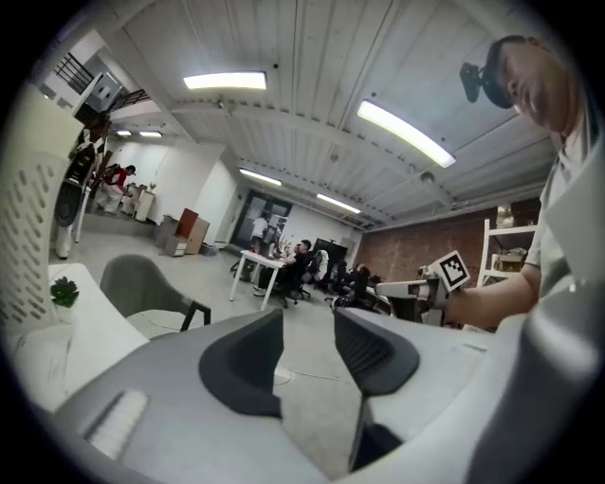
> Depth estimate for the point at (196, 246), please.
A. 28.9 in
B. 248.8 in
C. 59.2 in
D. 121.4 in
D
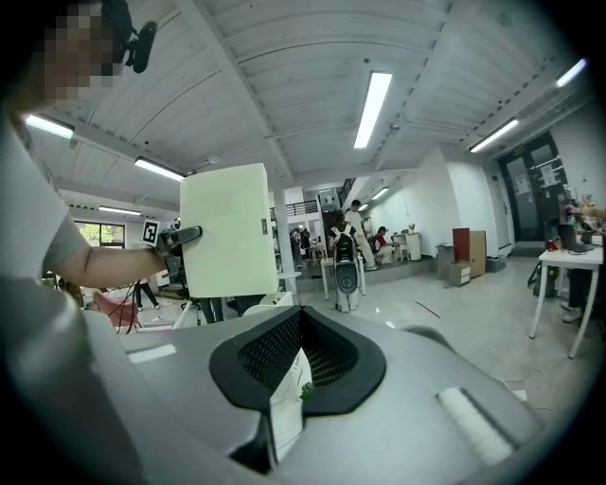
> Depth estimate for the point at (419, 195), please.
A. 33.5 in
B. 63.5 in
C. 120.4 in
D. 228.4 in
C
